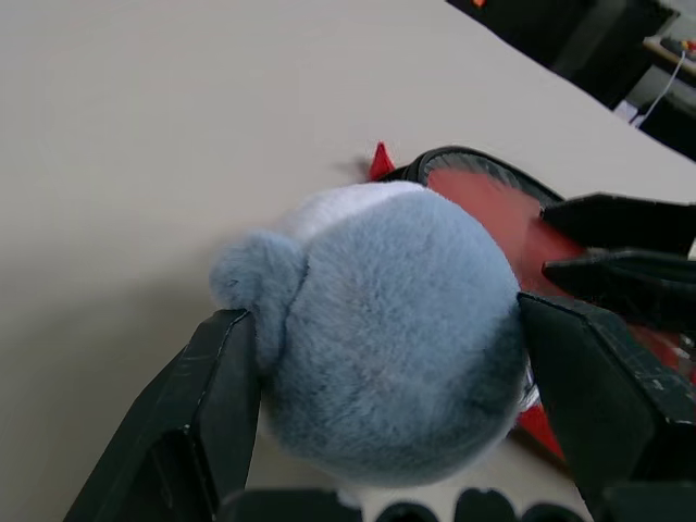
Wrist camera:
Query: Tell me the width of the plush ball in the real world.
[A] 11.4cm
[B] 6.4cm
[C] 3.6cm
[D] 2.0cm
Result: B
